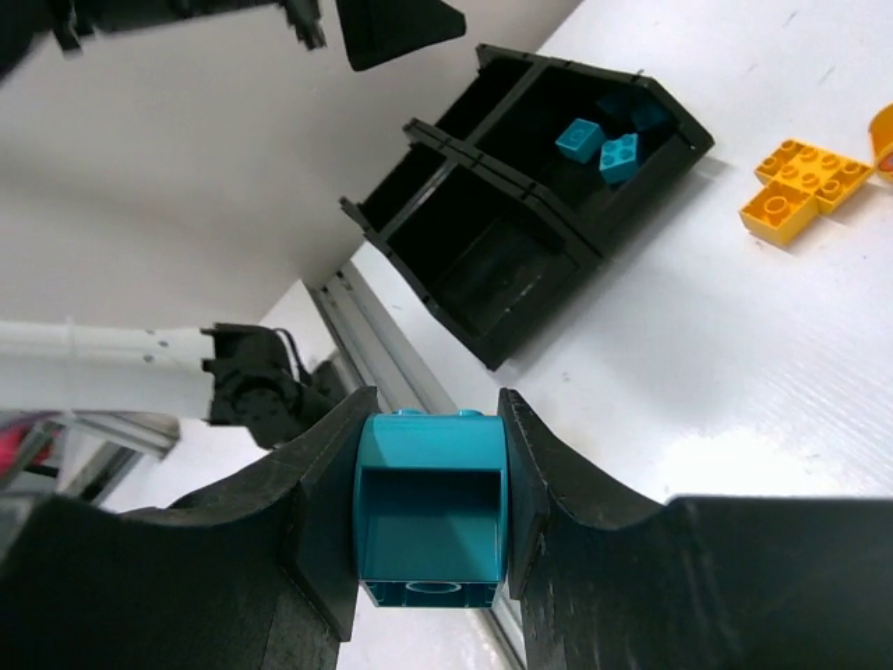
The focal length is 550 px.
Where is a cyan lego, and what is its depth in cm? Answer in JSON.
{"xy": [430, 510], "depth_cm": 11.1}
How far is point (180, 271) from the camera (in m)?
0.691
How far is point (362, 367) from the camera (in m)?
0.597
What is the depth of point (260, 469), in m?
0.089
